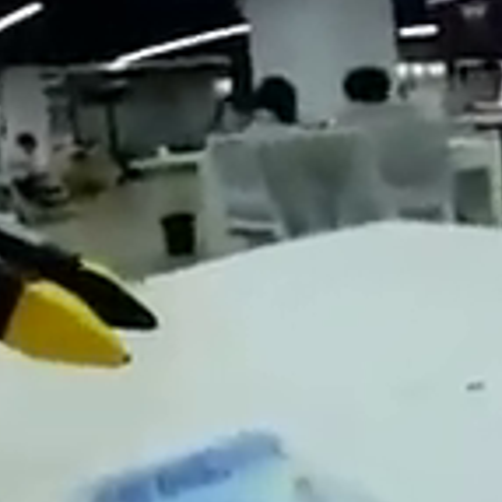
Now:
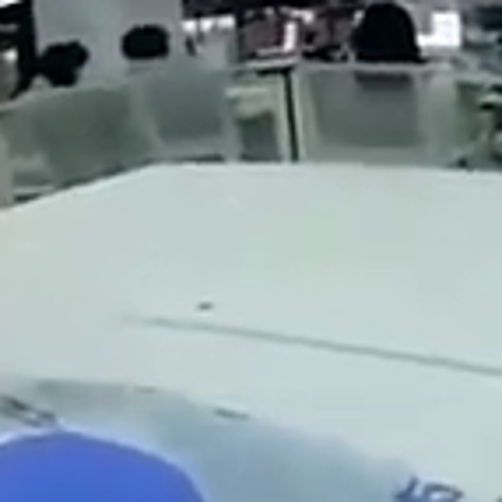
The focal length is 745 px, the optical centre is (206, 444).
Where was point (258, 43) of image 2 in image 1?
[473, 96]
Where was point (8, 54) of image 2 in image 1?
[222, 84]
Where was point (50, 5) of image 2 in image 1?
[266, 39]
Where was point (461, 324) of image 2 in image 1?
out of view
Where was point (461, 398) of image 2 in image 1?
out of view
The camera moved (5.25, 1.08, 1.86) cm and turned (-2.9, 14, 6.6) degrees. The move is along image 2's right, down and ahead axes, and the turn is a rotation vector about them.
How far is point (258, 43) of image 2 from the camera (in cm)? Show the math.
Match in image 1: (473, 96)
Lens distortion: too large to triangulate
Estimated depth ≈ 430.0 cm
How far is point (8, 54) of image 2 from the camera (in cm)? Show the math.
Match in image 1: (222, 84)
Lens distortion: too large to triangulate
Estimated depth ≈ 462.7 cm
